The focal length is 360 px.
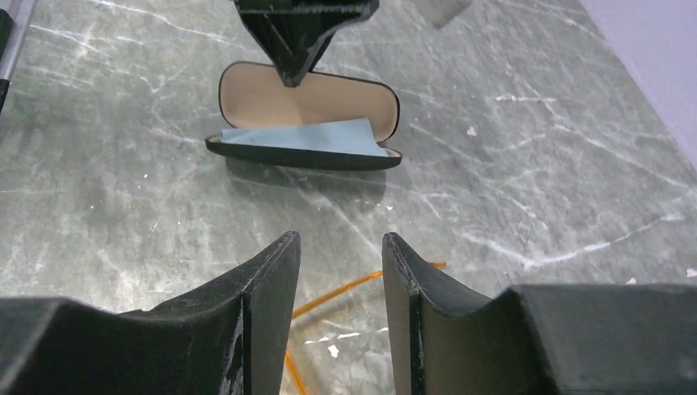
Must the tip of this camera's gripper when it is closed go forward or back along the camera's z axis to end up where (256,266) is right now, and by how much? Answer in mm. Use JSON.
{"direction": "back", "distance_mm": 46}

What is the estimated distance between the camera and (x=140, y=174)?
0.297 m

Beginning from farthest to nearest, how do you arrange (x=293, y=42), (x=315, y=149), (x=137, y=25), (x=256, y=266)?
(x=137, y=25) → (x=315, y=149) → (x=293, y=42) → (x=256, y=266)

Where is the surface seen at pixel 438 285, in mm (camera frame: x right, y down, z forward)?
(21, 22, 88)

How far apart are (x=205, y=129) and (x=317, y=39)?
142 millimetres

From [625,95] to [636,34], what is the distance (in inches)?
3.81

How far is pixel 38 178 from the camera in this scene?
280 millimetres

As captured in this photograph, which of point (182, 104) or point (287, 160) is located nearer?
point (287, 160)

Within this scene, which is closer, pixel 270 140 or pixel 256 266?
pixel 256 266

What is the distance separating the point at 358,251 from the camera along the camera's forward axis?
0.298 metres

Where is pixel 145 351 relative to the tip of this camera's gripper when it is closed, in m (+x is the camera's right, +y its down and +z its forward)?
(-0.021, 0.001, -0.103)

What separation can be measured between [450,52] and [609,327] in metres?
0.455

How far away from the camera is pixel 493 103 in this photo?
1.335 ft

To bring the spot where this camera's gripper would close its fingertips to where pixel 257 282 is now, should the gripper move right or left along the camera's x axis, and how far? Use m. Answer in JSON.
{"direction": "left", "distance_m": 0.019}

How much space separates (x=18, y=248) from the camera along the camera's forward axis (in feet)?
0.837

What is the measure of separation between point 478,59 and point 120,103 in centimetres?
39.4

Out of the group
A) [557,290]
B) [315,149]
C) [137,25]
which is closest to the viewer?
[557,290]

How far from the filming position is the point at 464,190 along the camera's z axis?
0.345 m

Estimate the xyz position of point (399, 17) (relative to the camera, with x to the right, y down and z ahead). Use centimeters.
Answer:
(5.7, -22.5, 45.0)

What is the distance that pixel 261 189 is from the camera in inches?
12.15

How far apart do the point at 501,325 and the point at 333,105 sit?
309 millimetres

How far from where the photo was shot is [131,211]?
0.921 feet

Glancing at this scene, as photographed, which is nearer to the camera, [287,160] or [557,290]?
[557,290]

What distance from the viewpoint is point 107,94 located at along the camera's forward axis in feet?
1.071

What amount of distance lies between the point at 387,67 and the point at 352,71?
0.043 m

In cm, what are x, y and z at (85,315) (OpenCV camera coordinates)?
(-2.7, 1.2, 3.6)

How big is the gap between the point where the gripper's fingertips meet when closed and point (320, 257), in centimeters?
14.6
